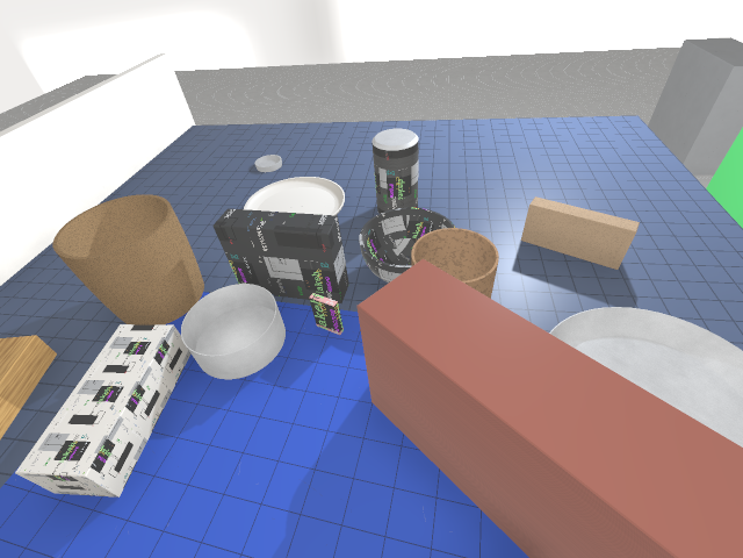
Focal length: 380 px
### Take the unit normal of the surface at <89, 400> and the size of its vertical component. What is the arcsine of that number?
90°

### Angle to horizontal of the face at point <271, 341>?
90°

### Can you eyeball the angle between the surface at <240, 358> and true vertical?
0°

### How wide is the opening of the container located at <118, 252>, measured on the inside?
4.6 inches

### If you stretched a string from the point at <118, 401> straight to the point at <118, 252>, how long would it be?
5.8 inches

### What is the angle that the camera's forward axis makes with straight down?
47°

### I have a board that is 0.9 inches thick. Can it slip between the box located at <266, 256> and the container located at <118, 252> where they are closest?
yes

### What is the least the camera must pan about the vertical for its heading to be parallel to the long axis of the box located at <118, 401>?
8°

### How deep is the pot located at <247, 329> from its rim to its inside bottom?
1.5 inches

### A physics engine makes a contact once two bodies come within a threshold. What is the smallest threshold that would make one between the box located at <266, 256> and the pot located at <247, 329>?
1.0 inches

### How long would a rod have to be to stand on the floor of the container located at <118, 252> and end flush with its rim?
4.5 inches

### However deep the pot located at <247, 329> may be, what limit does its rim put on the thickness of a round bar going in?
4.0 inches

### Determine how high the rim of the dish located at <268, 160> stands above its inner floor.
0.3 inches

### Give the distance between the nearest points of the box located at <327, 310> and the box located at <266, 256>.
1.3 inches

